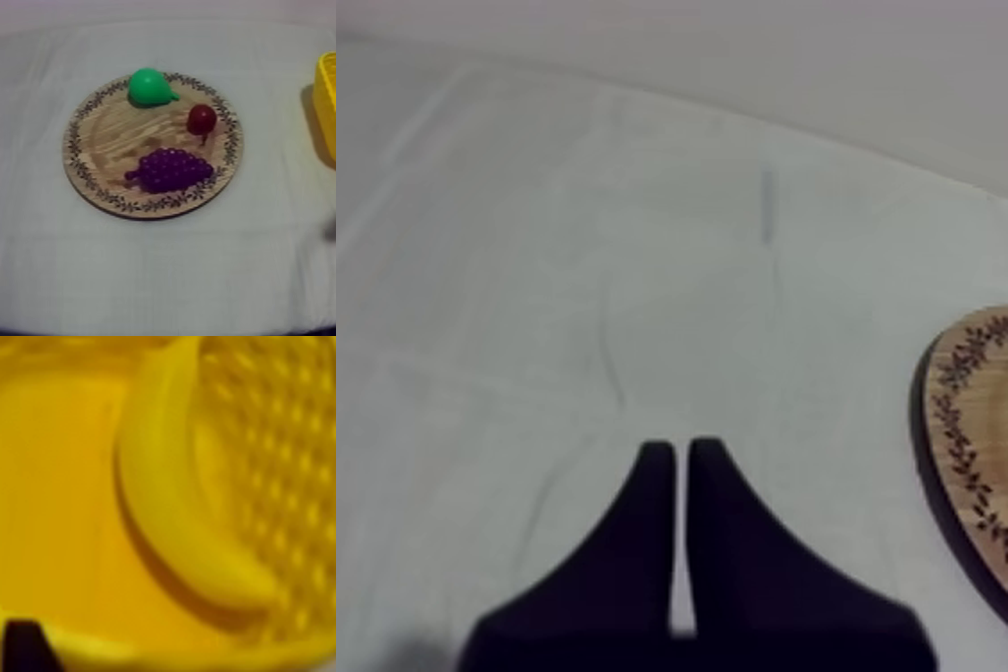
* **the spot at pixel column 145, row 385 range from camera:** 37.9 centimetres.
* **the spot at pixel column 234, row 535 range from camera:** 35.1 centimetres.
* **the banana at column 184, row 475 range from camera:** 35.4 centimetres.
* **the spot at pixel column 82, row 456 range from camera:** 36.5 centimetres.
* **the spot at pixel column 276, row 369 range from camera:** 36.0 centimetres.
